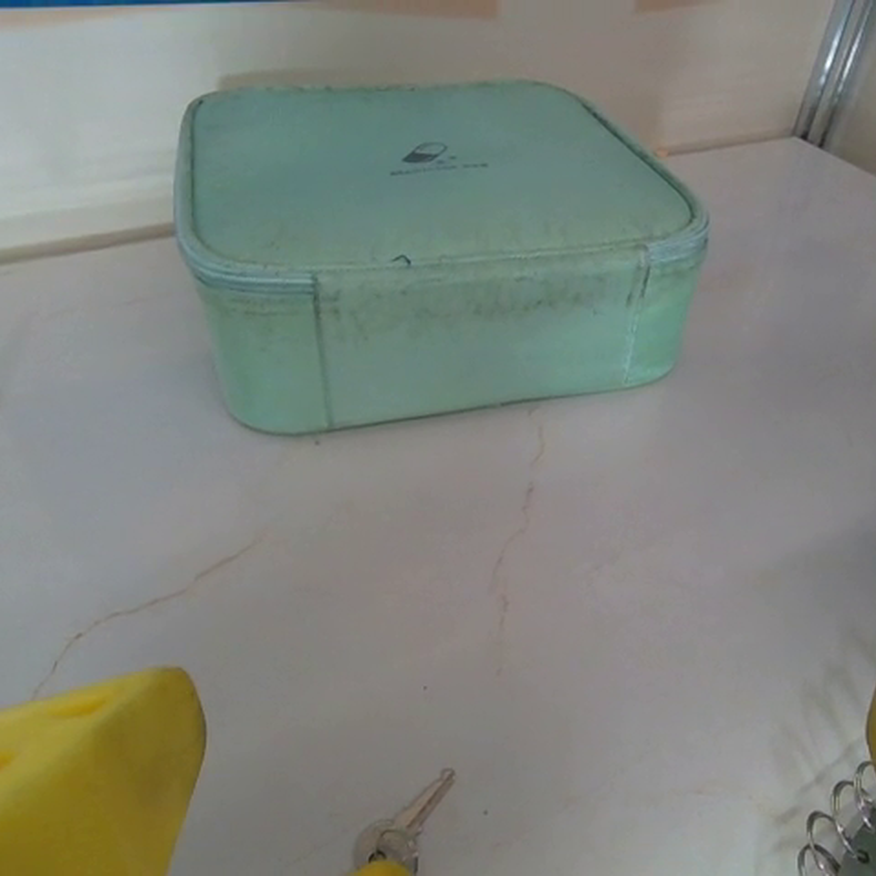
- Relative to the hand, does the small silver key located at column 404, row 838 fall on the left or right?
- left
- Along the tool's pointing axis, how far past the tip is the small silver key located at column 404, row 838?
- approximately 7.4 cm
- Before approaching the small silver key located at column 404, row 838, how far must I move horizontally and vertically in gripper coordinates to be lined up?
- 3.9 cm left and 13.4 cm down
